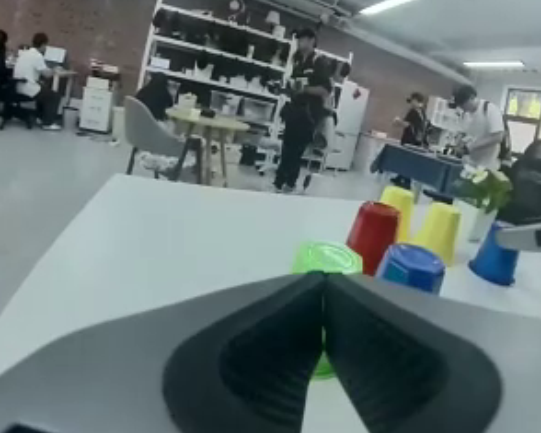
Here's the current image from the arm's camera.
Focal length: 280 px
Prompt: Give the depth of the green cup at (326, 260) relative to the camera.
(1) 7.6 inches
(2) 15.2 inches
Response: (1)

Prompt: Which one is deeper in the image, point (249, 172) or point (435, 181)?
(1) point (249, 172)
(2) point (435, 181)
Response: (1)

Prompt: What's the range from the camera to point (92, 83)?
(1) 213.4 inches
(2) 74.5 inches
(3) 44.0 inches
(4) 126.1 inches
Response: (4)

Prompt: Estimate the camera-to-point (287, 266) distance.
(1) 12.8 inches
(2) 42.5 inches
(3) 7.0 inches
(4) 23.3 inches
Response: (1)

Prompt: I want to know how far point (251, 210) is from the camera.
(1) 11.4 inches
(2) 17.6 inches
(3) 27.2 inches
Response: (2)

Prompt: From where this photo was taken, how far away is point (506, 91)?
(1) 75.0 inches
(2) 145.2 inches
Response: (2)

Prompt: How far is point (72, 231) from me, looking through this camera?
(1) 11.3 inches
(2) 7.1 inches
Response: (1)

